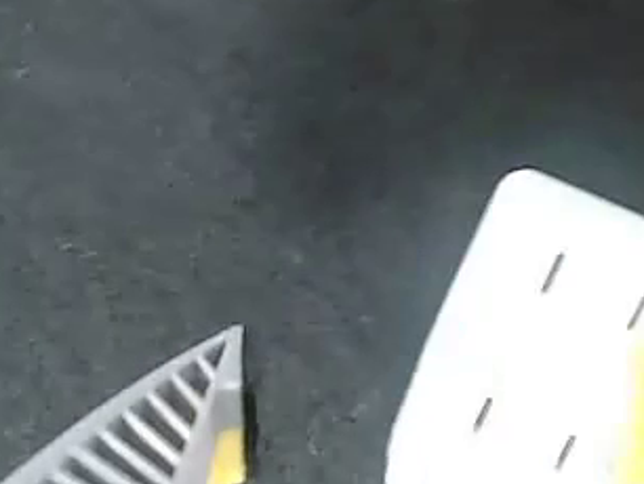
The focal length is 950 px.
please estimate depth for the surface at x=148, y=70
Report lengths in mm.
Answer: Depth: 146mm.
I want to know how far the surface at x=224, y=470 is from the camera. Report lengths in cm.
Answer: Its depth is about 11.3cm.
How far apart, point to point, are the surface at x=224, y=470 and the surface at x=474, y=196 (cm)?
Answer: Approximately 5.8cm.
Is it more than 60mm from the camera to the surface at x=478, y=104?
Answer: Yes.
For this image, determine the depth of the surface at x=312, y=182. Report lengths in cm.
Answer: I'd say 14.7cm.
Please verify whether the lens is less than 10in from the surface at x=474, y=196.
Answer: Yes.
